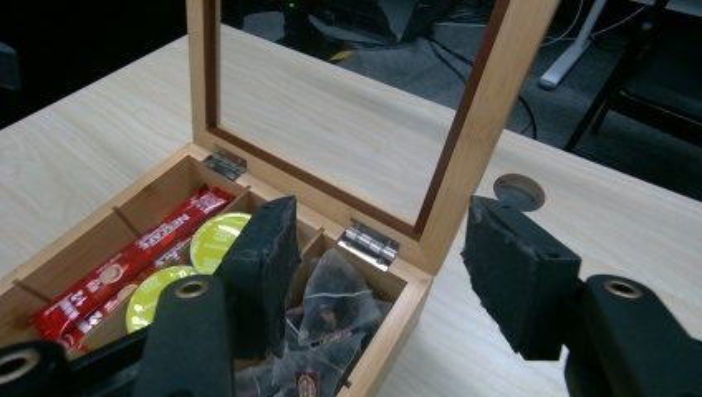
Query: Let me know whether point (581, 252) is farther from the camera than 48 centimeters.
Result: No
Query: Let me know whether the tea bags at (331, 305) is farther from the camera than 10 centimeters.
Result: Yes
Query: Let me know whether the hinge at (370, 242) is farther from the camera than 20 centimeters.
Result: Yes
Query: Let me know whether point (605, 148) is farther from the camera than 70 centimeters.
Result: Yes
